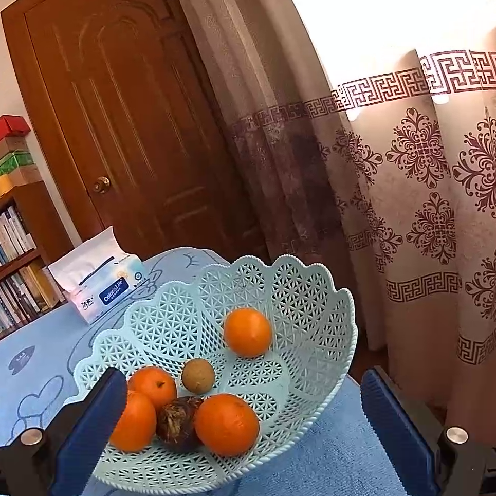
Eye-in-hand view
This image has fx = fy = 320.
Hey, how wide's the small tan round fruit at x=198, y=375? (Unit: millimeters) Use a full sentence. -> For the small tan round fruit at x=198, y=375, the width is 28mm.
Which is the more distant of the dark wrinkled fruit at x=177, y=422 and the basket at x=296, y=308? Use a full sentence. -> Of the dark wrinkled fruit at x=177, y=422 and the basket at x=296, y=308, the more remote from the camera is the basket.
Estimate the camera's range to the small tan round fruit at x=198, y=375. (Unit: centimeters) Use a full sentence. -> The estimated depth of the small tan round fruit at x=198, y=375 from the camera is 22.7cm.
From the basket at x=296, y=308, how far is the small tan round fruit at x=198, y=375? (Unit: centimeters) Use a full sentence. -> The distance of the basket at x=296, y=308 from the small tan round fruit at x=198, y=375 is about 9.3cm.
